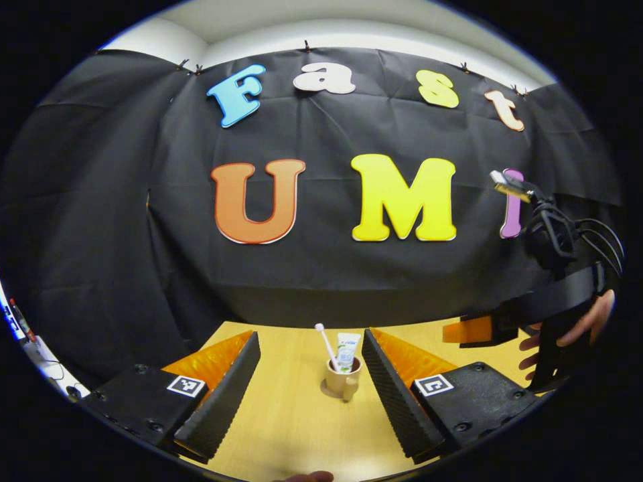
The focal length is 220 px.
In the actual world, point (x=189, y=156) is how far from point (x=311, y=340)?
A) 83 centimetres
B) 41 centimetres
A
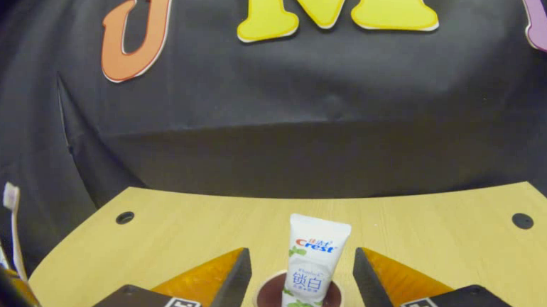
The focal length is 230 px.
In the actual world, point (x=148, y=131) is how far from point (x=358, y=135)?
A) 14 centimetres
B) 21 centimetres
C) 31 centimetres
D) 47 centimetres
D
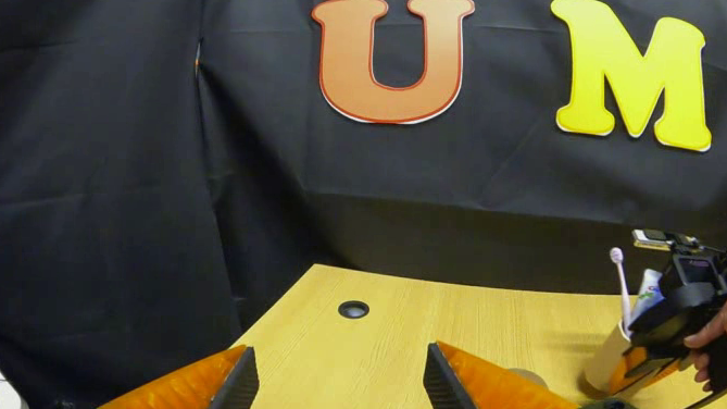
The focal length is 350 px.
In the actual world, point (x=215, y=280) is how far from point (x=112, y=29)?
A) 65 centimetres
B) 121 centimetres
A
